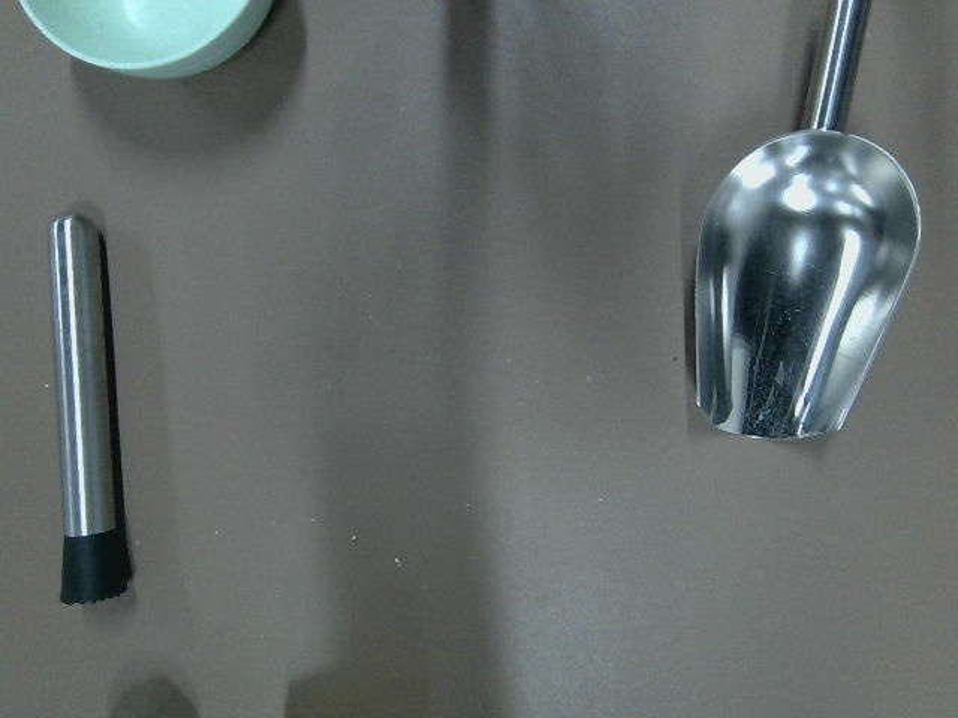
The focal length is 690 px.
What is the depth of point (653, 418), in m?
0.359
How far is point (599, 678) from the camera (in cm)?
36.2
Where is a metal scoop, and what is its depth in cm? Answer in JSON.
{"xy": [810, 228], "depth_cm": 31.6}
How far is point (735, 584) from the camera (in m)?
0.355
